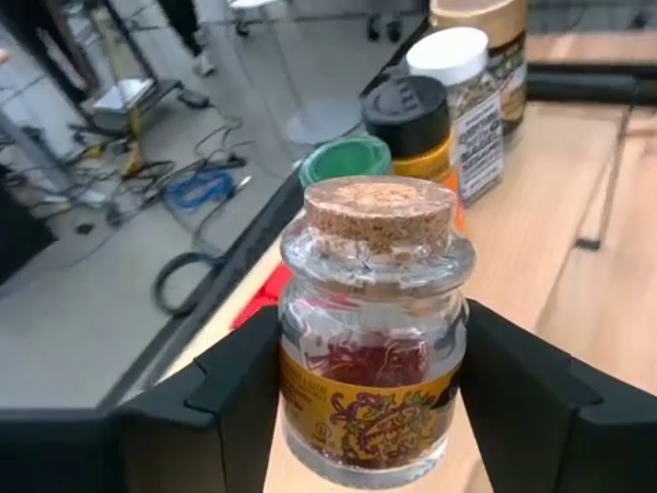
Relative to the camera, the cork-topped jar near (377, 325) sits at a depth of 7.8 cm.
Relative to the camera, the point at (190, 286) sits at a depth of 170.3 cm.
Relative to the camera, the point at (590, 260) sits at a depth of 42.4 cm.
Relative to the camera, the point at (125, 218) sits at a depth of 216.9 cm.
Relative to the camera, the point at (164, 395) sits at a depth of 6.3 cm.
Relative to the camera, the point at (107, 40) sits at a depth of 291.5 cm.
